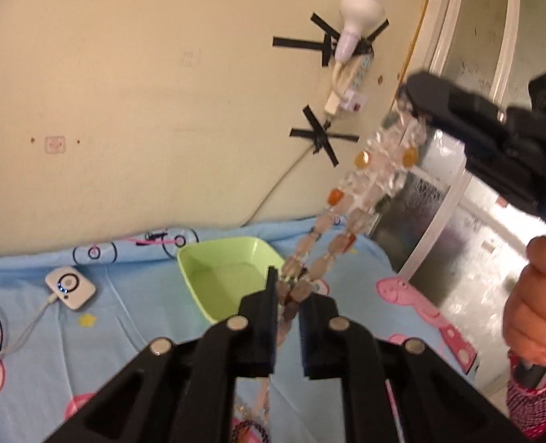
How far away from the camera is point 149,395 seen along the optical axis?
48mm

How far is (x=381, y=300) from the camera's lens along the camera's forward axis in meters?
0.47

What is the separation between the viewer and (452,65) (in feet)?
1.51

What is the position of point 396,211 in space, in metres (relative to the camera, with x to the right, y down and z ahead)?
(0.384, -0.031, 0.703)

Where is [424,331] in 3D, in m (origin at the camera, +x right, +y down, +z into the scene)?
(0.318, 0.235, 0.416)

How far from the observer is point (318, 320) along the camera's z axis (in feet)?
0.27

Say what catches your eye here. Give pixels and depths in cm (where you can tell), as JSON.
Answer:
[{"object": "light green tub", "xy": [226, 278], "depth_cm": 42.3}, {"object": "white charger puck", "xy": [70, 288]}, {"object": "bed sheet", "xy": [130, 350], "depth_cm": 25.1}]

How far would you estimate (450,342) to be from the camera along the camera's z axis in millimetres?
396

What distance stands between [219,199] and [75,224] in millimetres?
268

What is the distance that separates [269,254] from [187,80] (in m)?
0.32

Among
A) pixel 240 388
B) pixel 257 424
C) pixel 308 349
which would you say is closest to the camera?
pixel 308 349

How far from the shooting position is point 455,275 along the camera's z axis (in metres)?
0.53

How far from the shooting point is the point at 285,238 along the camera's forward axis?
1.885 ft

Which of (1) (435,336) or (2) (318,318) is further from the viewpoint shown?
(1) (435,336)

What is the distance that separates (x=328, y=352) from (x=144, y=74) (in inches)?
13.93

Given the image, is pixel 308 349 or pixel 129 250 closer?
pixel 308 349

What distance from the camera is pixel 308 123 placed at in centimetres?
47.4

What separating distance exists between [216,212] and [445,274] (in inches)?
24.26
